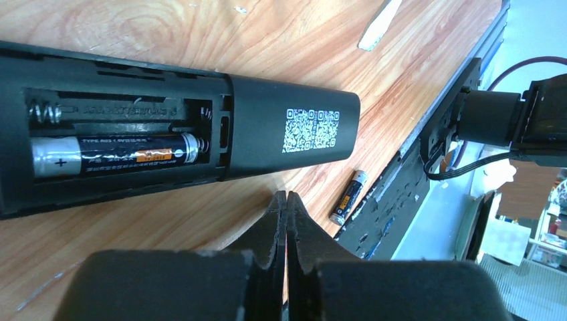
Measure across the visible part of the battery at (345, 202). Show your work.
Actual size ~ 4.3 cm
Endpoints: (335, 223), (362, 170)
Apparent size = sqrt((362 - 335)**2 + (223 - 170)**2) = 59 px
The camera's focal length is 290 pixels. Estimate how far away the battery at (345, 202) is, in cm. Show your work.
Depth = focal length * actual size / apparent size = 290 * 4.3 / 59 = 21.1 cm
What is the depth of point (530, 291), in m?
2.658
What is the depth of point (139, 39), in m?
0.085
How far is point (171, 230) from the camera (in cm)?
10.9
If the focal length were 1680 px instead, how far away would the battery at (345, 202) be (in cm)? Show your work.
Depth = focal length * actual size / apparent size = 1680 * 4.3 / 59 = 122.4 cm
